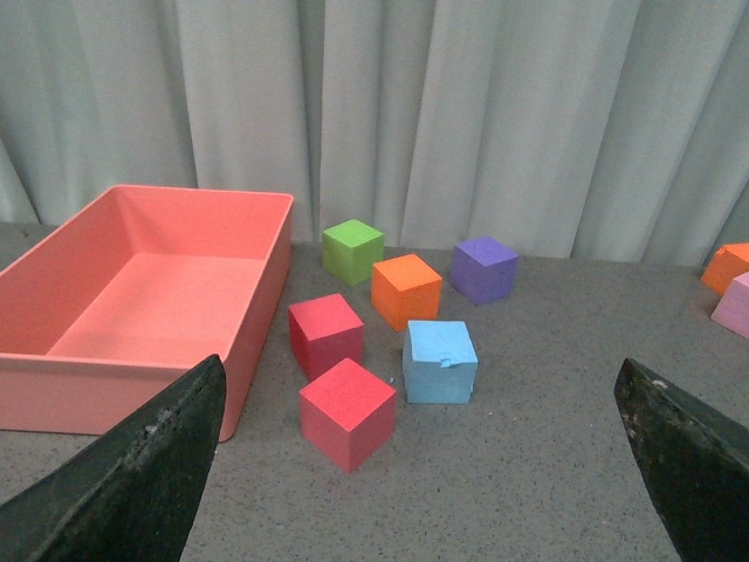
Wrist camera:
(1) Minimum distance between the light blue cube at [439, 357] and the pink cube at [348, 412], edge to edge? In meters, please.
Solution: 0.044
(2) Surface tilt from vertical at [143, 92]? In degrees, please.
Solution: 3
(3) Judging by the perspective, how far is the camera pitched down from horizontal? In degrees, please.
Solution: 32
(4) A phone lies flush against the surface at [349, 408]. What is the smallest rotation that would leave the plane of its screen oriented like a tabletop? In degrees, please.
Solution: 3
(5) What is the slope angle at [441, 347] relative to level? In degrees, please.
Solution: 2
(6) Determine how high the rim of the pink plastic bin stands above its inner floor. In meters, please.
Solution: 0.100
